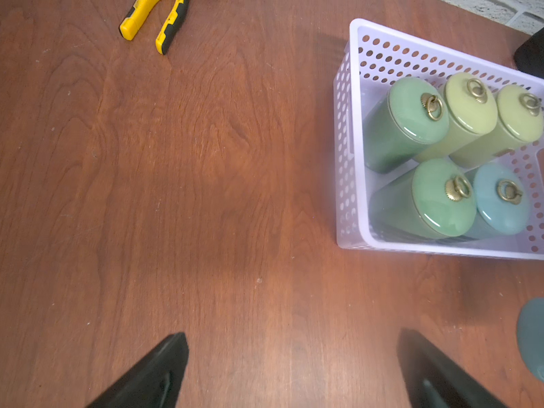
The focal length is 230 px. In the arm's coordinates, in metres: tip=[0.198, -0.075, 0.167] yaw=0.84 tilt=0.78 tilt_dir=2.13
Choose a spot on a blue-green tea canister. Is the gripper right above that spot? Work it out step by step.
Blue-green tea canister: pixel (502, 200)
Going straight down, the gripper lands at: (256, 300)
Error right in the picture ~ 0.249 m
Error up in the picture ~ 0.094 m
Picture right, in the arm's axes = (cos(yaw), sin(yaw)) = (cos(0.84), sin(0.84)) = (0.667, 0.745)
Picture up, in the arm's axes = (-sin(yaw), cos(yaw)) = (-0.745, 0.667)
Move = error right * picture right + error up * picture up = 0.249 * (0.667, 0.745) + 0.094 * (-0.745, 0.667) = (0.096, 0.248) m
Goal = tip + move = (0.198, -0.075) + (0.096, 0.248) = (0.294, 0.173) m
Length of the move = sqrt(0.096**2 + 0.248**2) = 0.266 m
Lined up (within 0.02 m)? 0.266 >= 0.02, so no
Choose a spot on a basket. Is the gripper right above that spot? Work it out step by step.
Basket: pixel (386, 54)
Going straight down, the gripper lands at: (256, 300)
Error right in the picture ~ 0.161 m
Error up in the picture ~ 0.298 m
Picture right, in the arm's axes = (cos(yaw), sin(yaw)) = (cos(0.84), sin(0.84)) = (0.667, 0.745)
Picture up, in the arm's axes = (-sin(yaw), cos(yaw)) = (-0.745, 0.667)
Move = error right * picture right + error up * picture up = 0.161 * (0.667, 0.745) + 0.298 * (-0.745, 0.667) = (-0.115, 0.319) m
Goal = tip + move = (0.198, -0.075) + (-0.115, 0.319) = (0.083, 0.244) m
Length of the move = sqrt((-0.115)**2 + 0.319**2) = 0.339 m
Lined up (within 0.02 m)? 0.339 >= 0.02, so no
